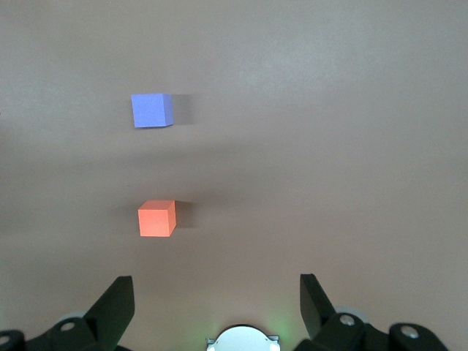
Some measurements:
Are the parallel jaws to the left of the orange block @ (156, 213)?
no
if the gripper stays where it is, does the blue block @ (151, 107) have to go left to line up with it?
no
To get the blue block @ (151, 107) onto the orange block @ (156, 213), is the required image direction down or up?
down
